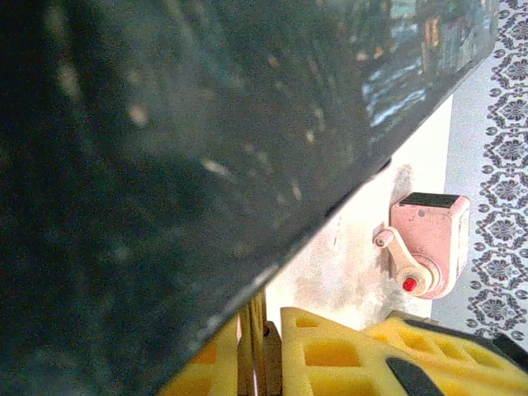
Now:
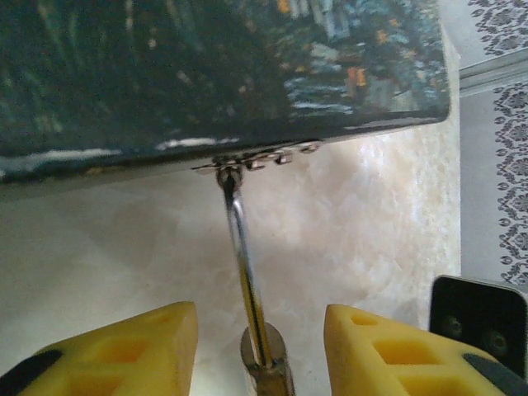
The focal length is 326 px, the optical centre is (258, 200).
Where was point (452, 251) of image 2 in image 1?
[443, 120]
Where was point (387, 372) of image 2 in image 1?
on the gripper
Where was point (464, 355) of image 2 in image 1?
on the gripper
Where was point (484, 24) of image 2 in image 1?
out of view
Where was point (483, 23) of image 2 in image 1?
out of view
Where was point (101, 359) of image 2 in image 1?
on the gripper
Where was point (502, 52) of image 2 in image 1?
out of view
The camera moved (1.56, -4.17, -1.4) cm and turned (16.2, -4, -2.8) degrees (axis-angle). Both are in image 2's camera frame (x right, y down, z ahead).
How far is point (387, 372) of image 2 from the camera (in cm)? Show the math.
Match in image 1: it moves with the camera, so can't triangulate
Estimated depth ≈ 5.8 cm
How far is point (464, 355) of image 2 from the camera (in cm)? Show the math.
Match in image 1: it moves with the camera, so can't triangulate
Estimated depth ≈ 6.3 cm
